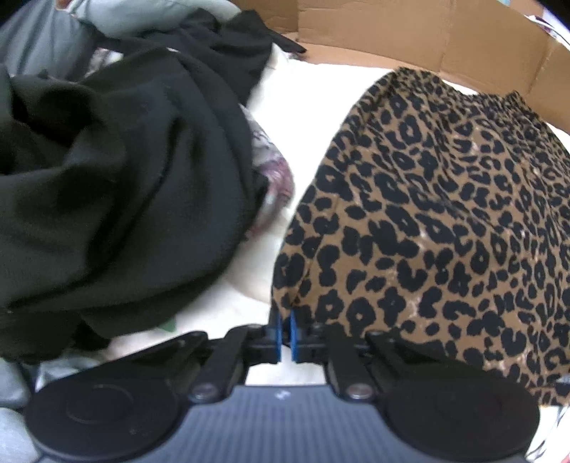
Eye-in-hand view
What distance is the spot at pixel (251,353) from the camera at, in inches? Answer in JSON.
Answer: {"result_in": 3.7}
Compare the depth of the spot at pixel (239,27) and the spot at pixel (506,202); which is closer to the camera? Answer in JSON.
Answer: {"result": "spot at pixel (506,202)"}
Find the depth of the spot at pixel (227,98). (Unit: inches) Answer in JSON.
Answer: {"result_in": 6.9}
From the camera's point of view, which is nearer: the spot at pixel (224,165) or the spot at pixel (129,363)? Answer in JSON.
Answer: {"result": "spot at pixel (129,363)"}
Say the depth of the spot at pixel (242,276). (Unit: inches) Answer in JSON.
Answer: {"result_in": 6.7}
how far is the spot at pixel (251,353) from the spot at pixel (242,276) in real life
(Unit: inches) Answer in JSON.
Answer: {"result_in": 3.2}
